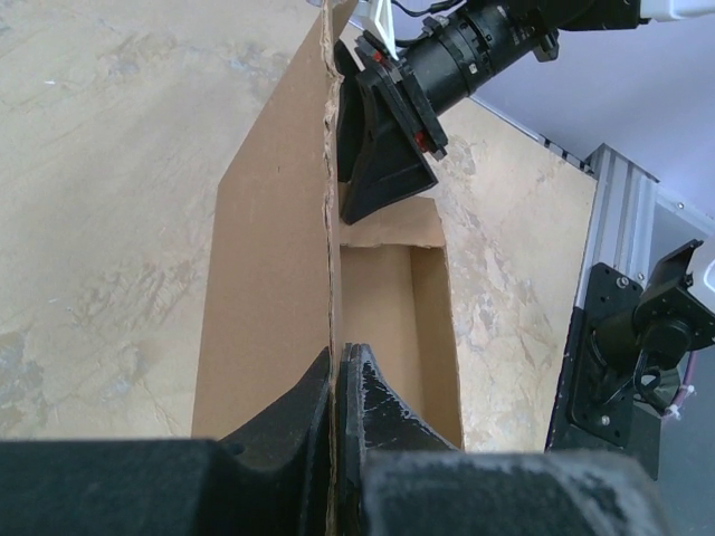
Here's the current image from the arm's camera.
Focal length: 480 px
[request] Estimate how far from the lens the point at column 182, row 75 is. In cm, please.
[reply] The depth is 48.4 centimeters.
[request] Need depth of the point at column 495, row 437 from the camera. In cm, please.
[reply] Roughly 43.4 centimeters from the viewpoint.
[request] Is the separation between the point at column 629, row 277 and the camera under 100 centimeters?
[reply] yes
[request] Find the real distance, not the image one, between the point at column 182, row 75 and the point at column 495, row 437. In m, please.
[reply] The distance is about 0.462 meters.
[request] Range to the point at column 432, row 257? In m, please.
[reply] I'd say 0.433 meters.
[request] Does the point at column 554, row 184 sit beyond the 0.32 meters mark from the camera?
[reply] yes
